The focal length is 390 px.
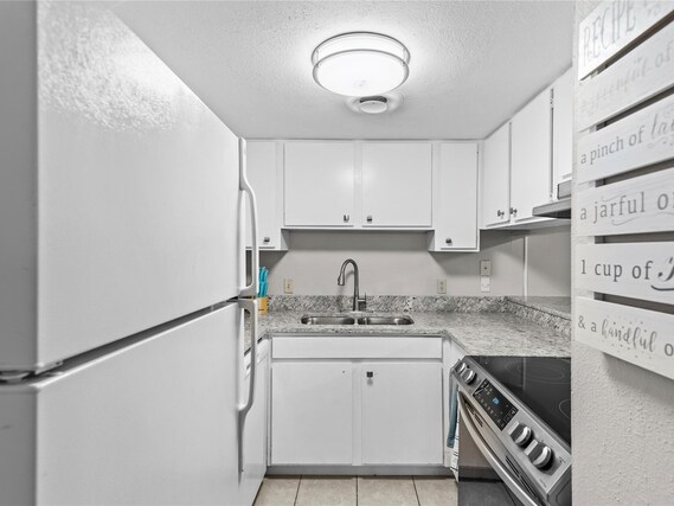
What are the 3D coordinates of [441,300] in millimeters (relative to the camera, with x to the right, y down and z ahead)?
(786, 356, 2871)

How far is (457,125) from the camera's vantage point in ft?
7.71

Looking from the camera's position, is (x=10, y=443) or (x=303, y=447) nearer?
(x=10, y=443)

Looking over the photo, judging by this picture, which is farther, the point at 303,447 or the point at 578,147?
the point at 303,447

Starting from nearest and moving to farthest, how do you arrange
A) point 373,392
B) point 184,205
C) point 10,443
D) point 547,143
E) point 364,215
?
1. point 10,443
2. point 184,205
3. point 547,143
4. point 373,392
5. point 364,215

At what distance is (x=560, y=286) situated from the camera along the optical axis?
9.03 ft

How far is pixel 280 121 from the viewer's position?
235 centimetres

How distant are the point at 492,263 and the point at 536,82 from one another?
1.44 metres

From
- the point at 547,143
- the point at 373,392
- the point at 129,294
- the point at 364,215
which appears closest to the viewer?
the point at 129,294

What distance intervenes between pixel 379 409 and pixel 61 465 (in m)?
1.99

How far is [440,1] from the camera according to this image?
1240 mm

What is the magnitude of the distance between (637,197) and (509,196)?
1.85 metres

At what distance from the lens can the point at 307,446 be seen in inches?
89.0

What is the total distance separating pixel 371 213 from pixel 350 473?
5.33ft

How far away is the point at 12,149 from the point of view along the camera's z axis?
0.43 m

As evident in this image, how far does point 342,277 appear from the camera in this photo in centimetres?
289

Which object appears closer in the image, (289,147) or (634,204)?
(634,204)

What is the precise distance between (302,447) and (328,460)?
169 mm

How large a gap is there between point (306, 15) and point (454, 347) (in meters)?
1.71

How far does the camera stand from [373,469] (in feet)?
7.47

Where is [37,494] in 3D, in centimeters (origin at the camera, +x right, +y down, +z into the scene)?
(-33, 26, 43)

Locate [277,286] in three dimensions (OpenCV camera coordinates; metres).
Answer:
(-0.45, 0.25, 2.96)

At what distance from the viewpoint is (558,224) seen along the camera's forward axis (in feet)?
7.63
